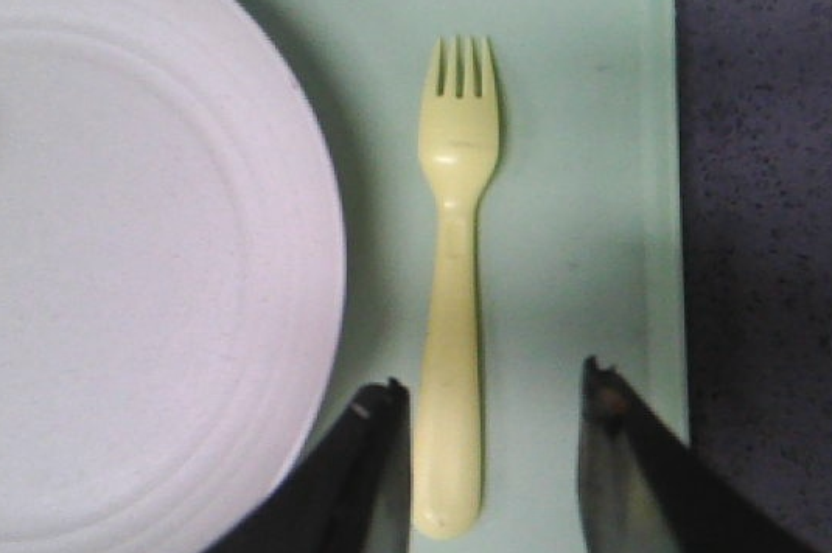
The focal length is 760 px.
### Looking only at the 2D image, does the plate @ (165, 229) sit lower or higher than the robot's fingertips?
Higher

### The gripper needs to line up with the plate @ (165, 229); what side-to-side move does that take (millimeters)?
Left: 102 mm

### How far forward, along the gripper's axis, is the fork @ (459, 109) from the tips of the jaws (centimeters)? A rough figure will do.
Approximately 14 cm

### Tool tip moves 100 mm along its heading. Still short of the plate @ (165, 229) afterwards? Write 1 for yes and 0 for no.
1

